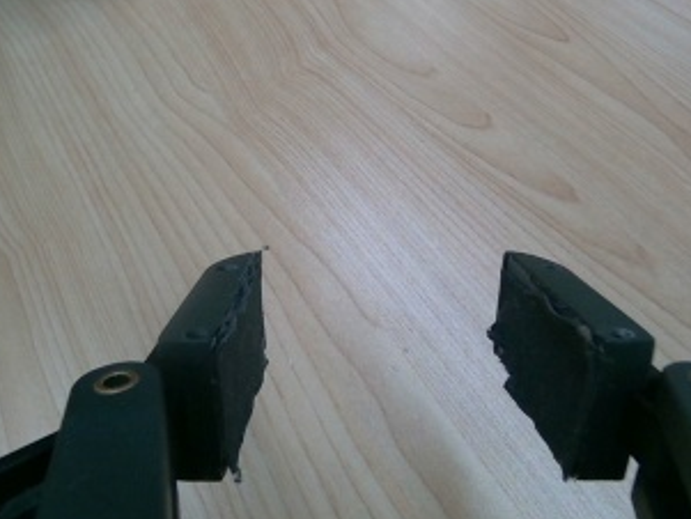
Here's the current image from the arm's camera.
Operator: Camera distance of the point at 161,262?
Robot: Close to 21 centimetres.
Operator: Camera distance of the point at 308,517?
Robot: Close to 16 centimetres.
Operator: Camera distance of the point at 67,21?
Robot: Close to 30 centimetres.
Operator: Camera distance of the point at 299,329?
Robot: Close to 19 centimetres.
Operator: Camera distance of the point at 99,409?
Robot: Close to 6 centimetres.
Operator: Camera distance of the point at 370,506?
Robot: Close to 16 centimetres.
